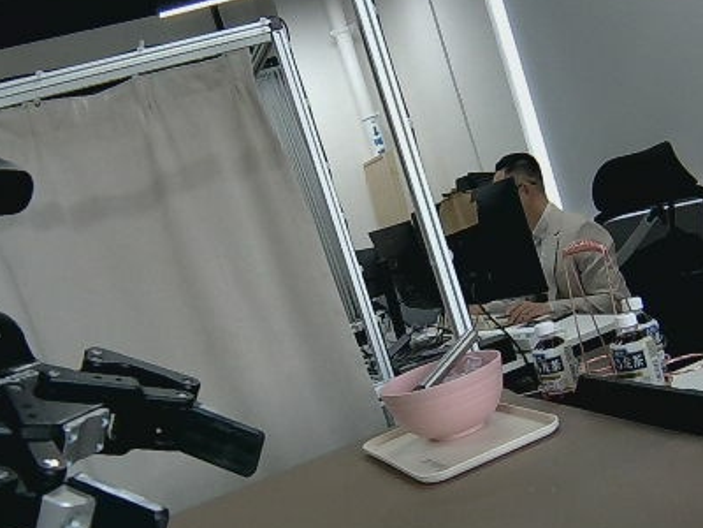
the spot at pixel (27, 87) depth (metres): 1.93
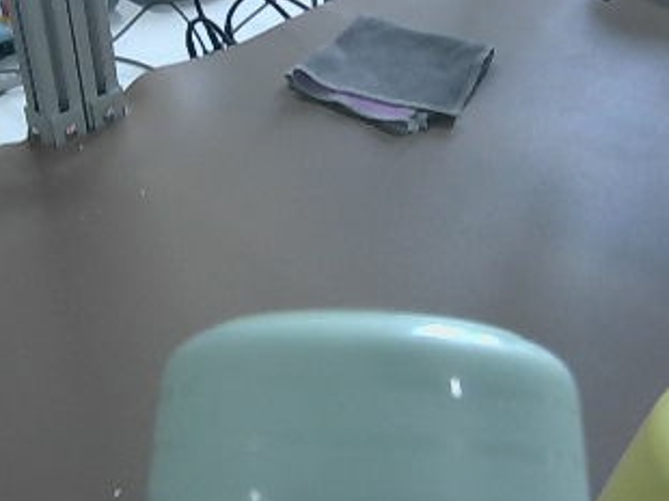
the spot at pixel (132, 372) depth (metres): 0.59
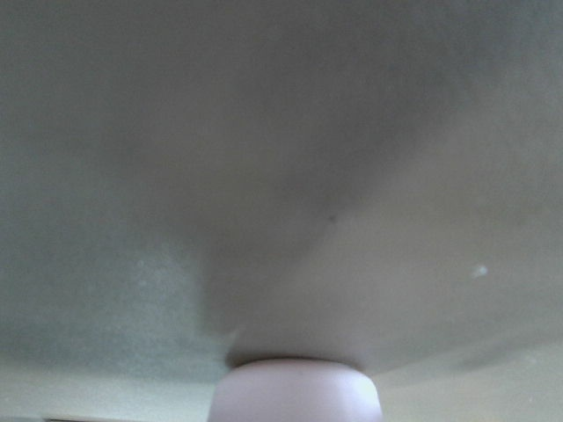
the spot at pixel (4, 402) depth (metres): 0.24
